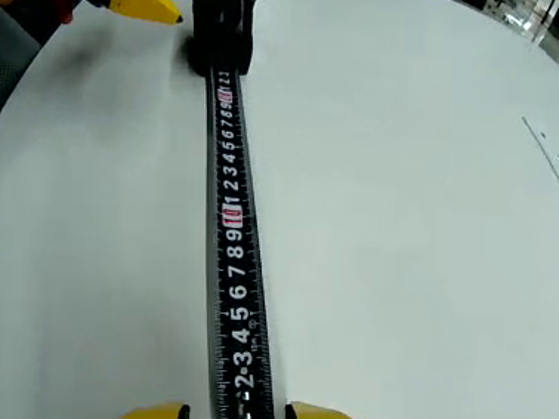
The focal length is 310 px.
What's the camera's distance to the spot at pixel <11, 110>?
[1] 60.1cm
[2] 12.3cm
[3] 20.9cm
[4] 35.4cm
3

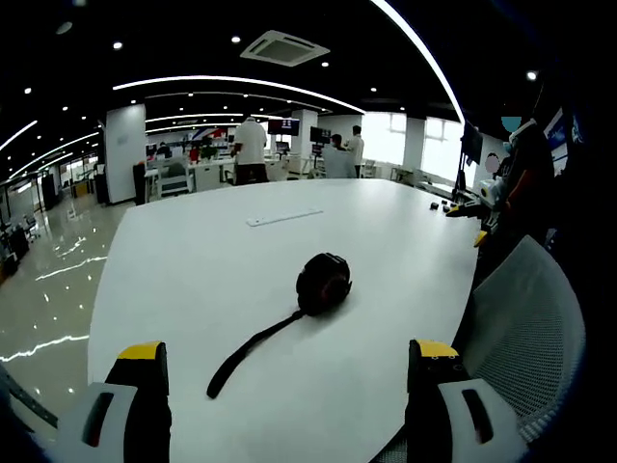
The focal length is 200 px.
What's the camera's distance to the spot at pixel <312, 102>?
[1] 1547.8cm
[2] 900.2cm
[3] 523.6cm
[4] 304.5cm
3

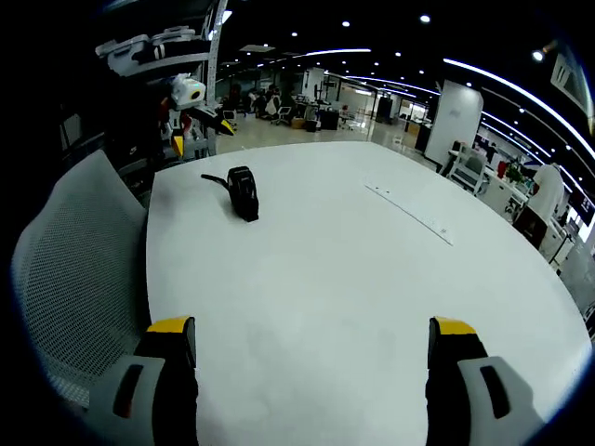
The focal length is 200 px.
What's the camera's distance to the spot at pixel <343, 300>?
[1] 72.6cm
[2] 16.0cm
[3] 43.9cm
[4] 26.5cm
4

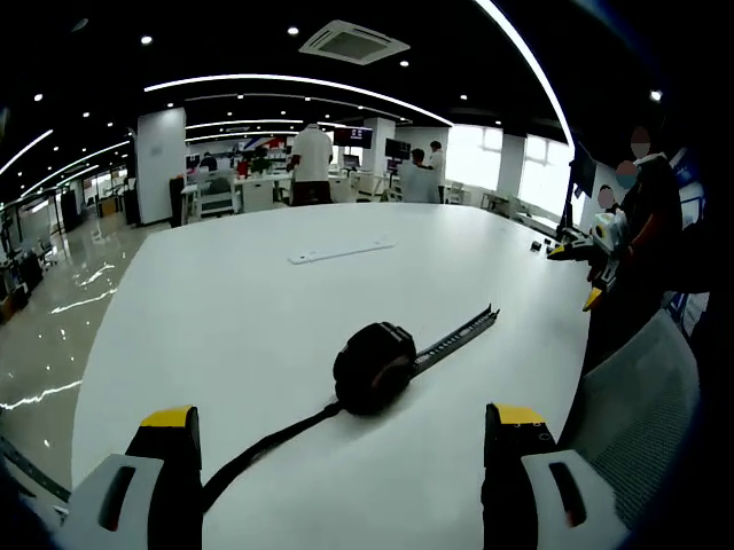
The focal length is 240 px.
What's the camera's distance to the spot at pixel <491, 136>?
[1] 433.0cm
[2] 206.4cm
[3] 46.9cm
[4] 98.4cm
1

